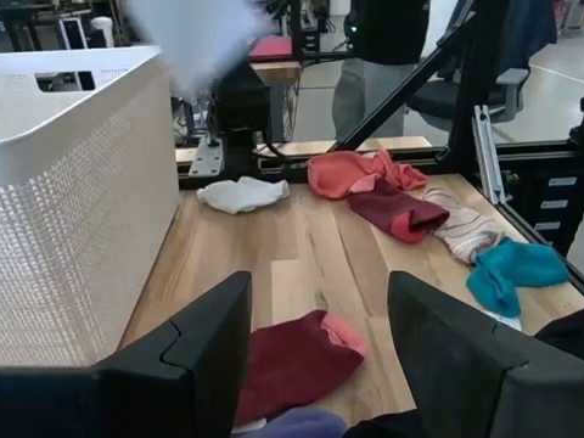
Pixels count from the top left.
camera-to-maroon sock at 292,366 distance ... 12.9 inches
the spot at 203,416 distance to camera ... 2.5 inches
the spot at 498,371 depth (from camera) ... 2.4 inches
